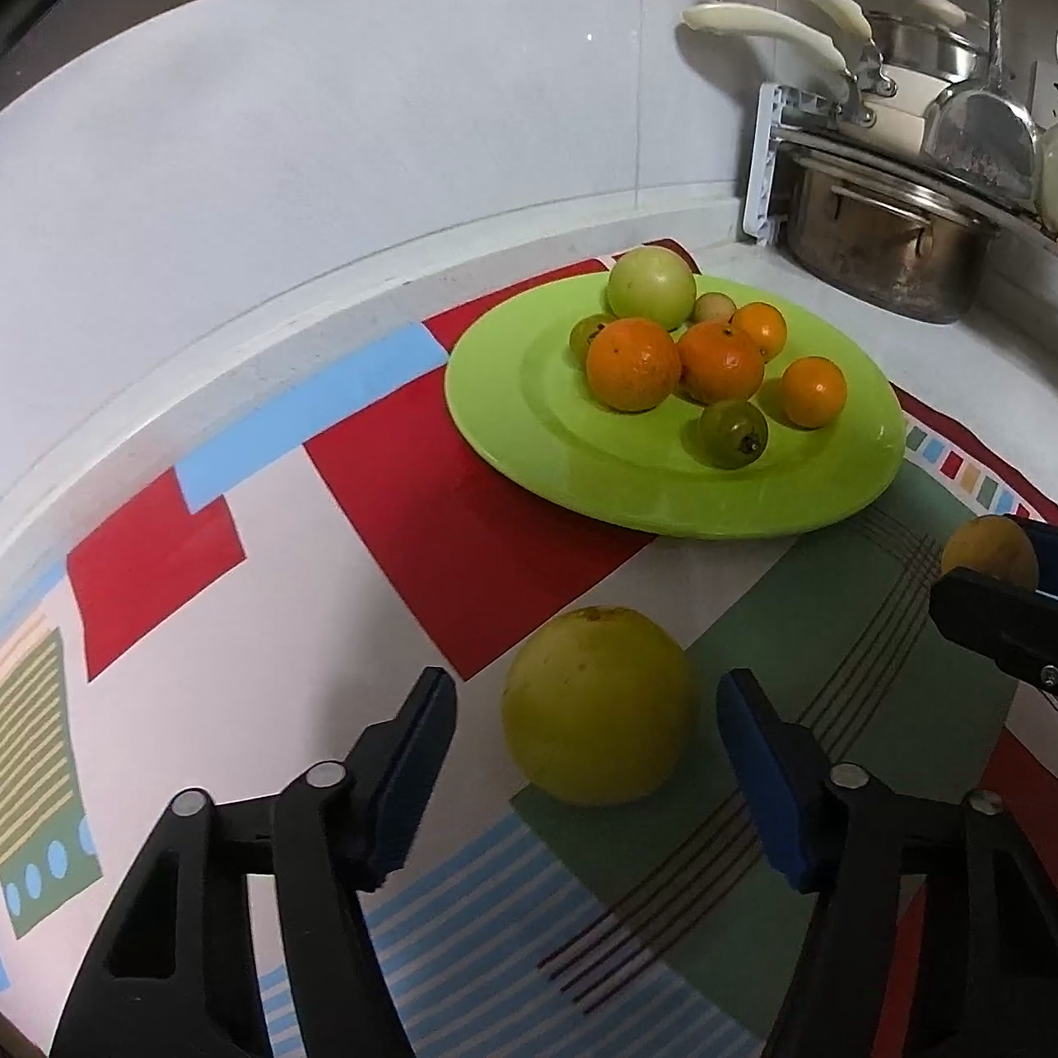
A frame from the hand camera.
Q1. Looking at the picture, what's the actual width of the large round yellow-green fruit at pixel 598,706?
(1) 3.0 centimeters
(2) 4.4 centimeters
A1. (2) 4.4 centimeters

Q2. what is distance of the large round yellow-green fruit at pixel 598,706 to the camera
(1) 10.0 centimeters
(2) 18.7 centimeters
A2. (1) 10.0 centimeters

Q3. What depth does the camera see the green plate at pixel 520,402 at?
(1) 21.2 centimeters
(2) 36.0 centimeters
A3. (1) 21.2 centimeters

